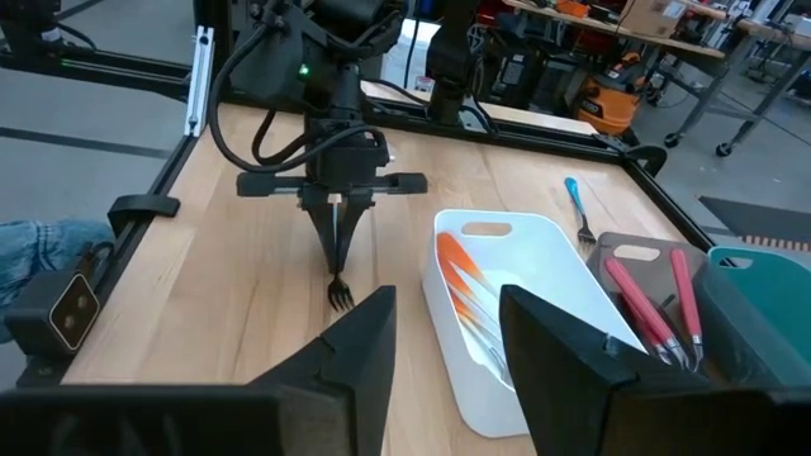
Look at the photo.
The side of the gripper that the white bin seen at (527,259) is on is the right.
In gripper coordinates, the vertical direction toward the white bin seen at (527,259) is down.
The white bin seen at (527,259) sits 448 millimeters from the camera.
